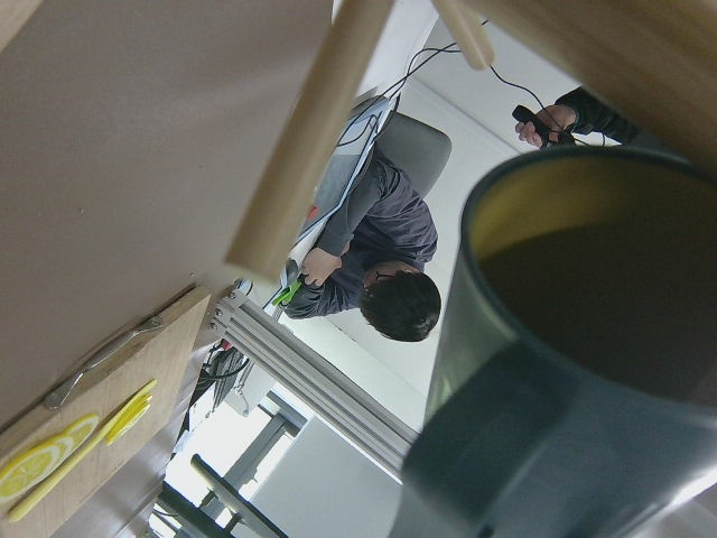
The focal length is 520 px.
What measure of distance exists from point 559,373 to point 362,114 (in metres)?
0.889

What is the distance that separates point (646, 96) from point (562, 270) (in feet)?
0.173

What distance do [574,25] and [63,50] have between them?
203mm

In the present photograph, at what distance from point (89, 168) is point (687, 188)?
27.0 cm

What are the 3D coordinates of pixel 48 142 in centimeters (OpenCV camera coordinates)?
(-14.2, -5.9, 23.8)

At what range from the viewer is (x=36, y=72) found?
20.7cm

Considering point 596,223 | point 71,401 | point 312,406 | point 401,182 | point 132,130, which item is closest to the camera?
point 596,223

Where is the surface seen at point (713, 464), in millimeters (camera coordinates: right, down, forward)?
(64, 35, 94)

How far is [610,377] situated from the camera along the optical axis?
0.142 metres

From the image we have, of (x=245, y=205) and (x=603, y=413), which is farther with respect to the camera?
(x=245, y=205)

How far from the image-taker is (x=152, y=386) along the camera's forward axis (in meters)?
0.560

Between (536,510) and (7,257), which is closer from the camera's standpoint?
(536,510)

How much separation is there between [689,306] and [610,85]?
6.3cm

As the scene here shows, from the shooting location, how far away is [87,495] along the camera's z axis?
64.5 cm

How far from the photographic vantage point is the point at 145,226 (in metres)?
0.365

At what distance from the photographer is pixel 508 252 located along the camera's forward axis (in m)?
0.133

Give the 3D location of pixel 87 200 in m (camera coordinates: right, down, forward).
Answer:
(-0.151, -0.040, 0.290)

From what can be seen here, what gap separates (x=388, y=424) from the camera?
597 mm

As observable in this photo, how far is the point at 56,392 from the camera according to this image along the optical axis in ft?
1.339

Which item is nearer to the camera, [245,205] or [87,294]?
[87,294]

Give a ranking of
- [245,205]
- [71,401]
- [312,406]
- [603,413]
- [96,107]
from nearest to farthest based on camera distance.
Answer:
[603,413]
[96,107]
[71,401]
[245,205]
[312,406]

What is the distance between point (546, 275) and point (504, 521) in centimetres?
6.4

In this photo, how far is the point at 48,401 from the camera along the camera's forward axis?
1.325 feet
